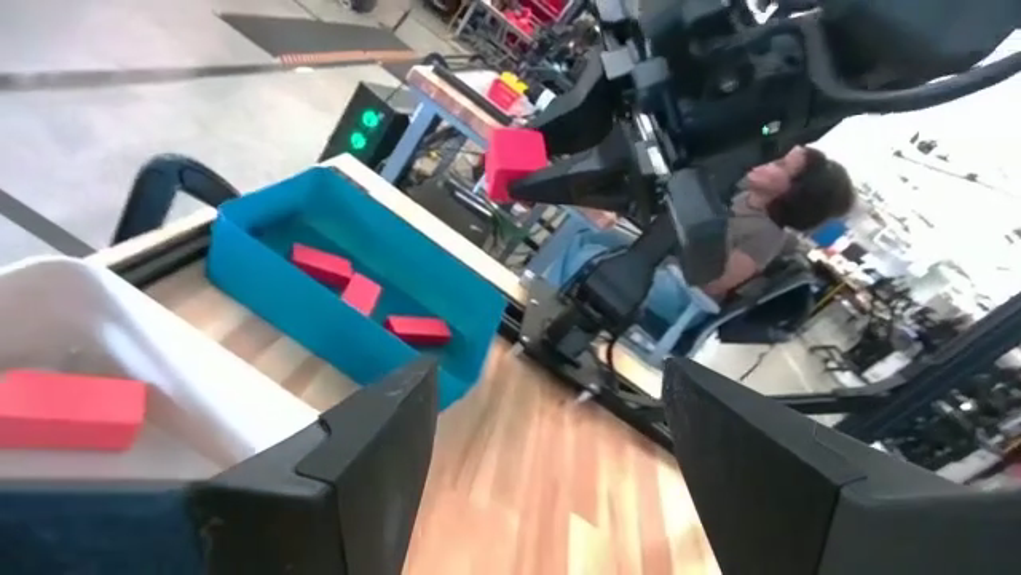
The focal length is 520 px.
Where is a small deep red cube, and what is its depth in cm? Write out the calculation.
Position in the image: (321, 264)
Edge pixels: (291, 256), (351, 277)
Size in the image = √((351 − 291)² + (277 − 256)²) = 64 px
Actual size ≈ 5.9 cm
Depth = focal length × actual size ÷ size in the image = 520 × 5.9 ÷ 64 = 47.9 cm
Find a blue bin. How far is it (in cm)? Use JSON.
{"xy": [313, 210], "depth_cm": 57.4}
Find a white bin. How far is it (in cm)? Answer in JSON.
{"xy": [83, 326], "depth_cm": 29.5}
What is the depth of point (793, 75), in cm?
23.8
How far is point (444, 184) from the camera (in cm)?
260.6
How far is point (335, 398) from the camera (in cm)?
42.0
